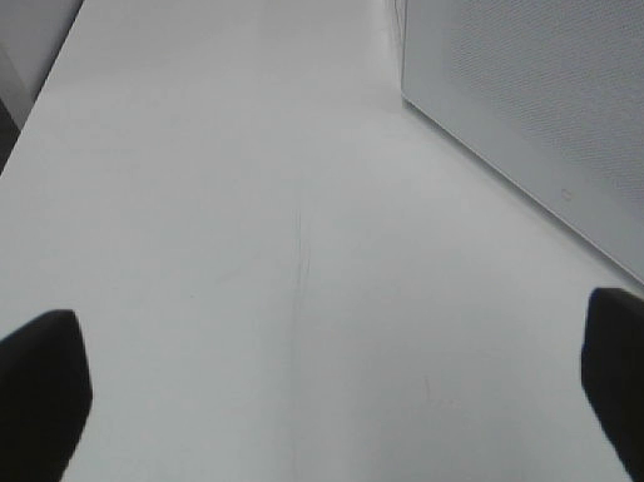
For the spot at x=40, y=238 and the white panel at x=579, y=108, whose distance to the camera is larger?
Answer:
The spot at x=40, y=238.
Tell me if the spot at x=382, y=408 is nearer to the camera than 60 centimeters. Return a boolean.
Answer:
true
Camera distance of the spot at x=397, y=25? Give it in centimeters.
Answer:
I'd say 61 centimeters.
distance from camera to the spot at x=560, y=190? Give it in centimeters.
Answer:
Its depth is about 44 centimeters.
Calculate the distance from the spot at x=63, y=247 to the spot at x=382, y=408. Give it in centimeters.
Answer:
That's roughly 27 centimeters.
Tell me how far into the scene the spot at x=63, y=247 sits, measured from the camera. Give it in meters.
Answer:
Roughly 0.47 meters from the viewpoint.
